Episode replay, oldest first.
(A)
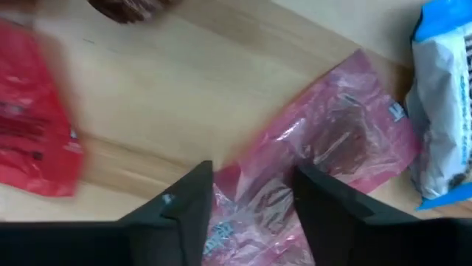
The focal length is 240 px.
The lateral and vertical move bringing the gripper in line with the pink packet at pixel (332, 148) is 0.033 metres right and 0.011 metres up.
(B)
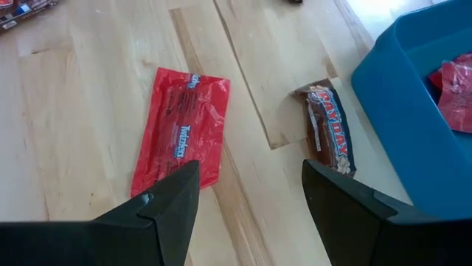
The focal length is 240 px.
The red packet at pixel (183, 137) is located 0.096 metres from the end effector's fingertips.
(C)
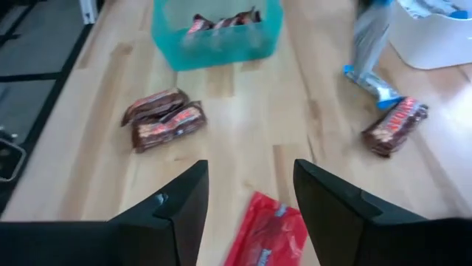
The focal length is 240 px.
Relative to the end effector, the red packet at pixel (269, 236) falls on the right.
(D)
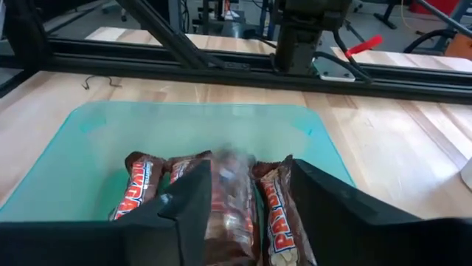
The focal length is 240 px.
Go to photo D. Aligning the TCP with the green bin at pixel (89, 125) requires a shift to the left.
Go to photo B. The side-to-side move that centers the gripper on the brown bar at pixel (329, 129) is 0.064 metres right.
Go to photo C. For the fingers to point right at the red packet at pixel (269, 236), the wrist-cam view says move down.
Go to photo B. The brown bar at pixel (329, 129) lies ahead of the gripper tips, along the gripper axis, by 0.083 metres.
